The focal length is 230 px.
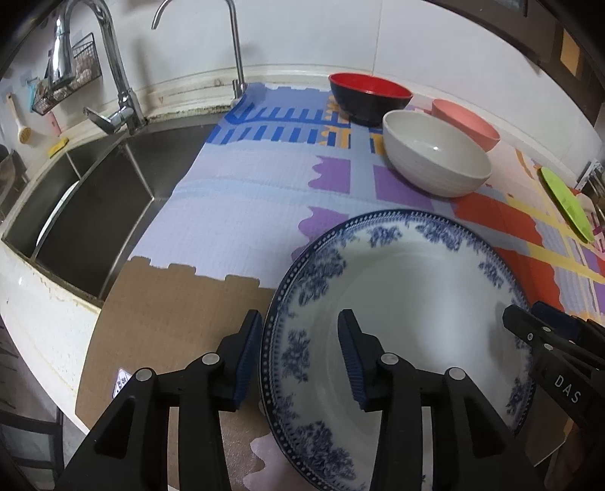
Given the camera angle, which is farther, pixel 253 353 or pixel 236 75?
pixel 236 75

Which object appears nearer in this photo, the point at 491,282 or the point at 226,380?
the point at 226,380

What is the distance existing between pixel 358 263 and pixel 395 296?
34 mm

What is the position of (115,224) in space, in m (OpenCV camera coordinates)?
(-0.402, -0.071, 0.386)

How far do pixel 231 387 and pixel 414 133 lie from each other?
29.3 centimetres

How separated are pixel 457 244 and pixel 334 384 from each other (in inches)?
5.48

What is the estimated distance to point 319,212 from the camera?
190 millimetres

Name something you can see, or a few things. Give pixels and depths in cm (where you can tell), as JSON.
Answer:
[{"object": "sink", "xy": [52, 218]}, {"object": "round blue-and-white porcelain plate", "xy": [408, 302], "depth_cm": 14.2}]

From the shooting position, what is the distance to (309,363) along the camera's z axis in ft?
0.359

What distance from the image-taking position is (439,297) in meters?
0.143

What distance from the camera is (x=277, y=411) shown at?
0.095 meters

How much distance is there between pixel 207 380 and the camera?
0.216 ft

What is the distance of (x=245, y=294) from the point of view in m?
0.151

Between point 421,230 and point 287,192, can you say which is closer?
point 421,230

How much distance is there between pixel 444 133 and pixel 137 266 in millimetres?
357

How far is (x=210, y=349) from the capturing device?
13.0 centimetres

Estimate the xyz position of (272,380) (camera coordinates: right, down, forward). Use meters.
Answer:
(-0.013, 0.061, 0.102)

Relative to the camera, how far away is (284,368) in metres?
0.105
